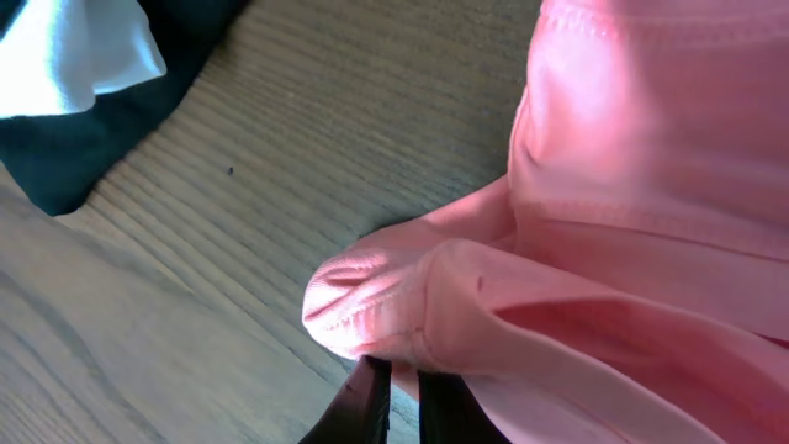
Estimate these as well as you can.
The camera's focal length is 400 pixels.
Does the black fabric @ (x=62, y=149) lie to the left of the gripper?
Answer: Yes
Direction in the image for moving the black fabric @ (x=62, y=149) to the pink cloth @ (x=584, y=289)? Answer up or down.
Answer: down
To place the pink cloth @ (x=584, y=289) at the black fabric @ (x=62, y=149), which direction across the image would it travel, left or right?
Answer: left
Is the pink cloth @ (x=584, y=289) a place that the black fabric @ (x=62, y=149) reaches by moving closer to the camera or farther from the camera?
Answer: closer
